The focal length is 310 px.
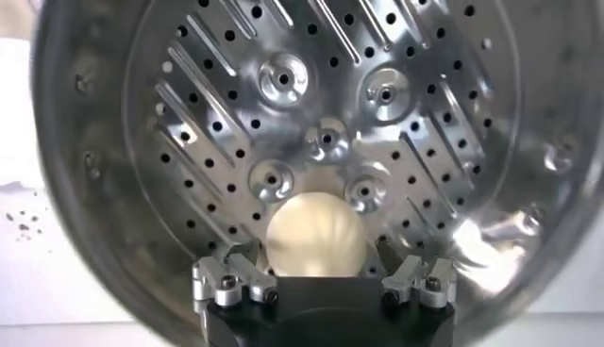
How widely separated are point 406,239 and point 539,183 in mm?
100

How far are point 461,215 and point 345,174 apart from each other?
100 mm

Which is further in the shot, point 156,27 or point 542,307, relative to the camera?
point 542,307

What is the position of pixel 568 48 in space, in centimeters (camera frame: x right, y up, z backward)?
(14.5, 7.0, -17.0)

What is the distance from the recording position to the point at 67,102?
152 millimetres

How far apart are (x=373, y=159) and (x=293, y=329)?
14.1 cm

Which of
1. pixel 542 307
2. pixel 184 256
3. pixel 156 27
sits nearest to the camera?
pixel 156 27

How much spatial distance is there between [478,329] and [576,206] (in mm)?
97

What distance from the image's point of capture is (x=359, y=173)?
0.234 meters

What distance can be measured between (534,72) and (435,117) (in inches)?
2.53

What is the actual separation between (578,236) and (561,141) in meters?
0.057

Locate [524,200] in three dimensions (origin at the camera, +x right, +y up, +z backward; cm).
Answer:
(15.0, -1.8, -21.0)

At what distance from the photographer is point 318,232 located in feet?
0.775

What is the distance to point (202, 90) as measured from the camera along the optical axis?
0.210 m

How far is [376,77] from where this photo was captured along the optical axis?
21.0 centimetres

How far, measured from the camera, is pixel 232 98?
212 millimetres

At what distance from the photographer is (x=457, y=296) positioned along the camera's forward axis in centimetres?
21.5

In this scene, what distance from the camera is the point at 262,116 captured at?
217 mm

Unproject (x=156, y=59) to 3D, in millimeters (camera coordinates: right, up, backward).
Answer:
(-98, 75, -201)

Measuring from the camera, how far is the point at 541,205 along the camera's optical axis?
0.198 m

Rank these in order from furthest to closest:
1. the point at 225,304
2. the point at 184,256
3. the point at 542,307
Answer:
1. the point at 542,307
2. the point at 184,256
3. the point at 225,304

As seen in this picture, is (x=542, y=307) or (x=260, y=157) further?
(x=542, y=307)

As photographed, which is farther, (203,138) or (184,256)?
(184,256)
